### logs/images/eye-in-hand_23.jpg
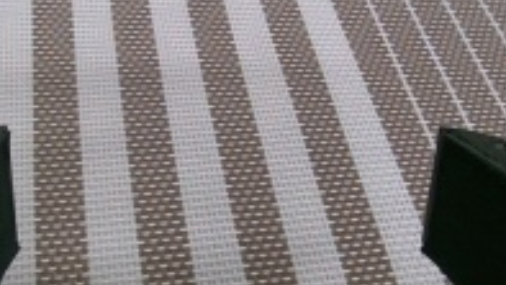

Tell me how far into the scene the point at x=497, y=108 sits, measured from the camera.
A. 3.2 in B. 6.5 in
B.
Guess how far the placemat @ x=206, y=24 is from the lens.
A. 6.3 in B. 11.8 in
A.
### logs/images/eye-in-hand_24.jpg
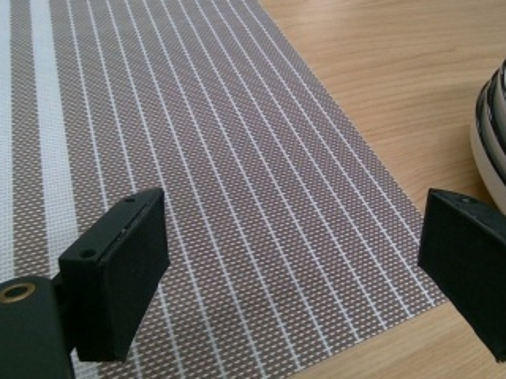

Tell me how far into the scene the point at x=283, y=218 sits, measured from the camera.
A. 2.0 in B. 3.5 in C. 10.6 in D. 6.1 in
D.
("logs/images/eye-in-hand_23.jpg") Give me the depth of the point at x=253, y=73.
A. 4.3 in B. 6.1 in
B.
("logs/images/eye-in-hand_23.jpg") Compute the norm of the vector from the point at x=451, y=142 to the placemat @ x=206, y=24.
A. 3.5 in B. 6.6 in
A.
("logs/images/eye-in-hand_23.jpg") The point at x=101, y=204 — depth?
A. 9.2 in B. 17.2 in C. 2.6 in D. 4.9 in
D.
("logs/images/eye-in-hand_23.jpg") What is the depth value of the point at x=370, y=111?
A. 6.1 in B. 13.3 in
A.
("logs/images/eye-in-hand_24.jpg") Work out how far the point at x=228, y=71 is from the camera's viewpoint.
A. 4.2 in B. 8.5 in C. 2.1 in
B.
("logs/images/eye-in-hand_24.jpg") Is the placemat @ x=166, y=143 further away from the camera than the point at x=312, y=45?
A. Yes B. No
B.
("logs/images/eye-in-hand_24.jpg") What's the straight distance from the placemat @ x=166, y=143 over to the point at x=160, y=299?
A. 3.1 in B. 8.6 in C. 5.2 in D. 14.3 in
A.
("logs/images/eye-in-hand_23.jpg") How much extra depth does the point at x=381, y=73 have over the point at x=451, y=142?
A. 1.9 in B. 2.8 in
B.
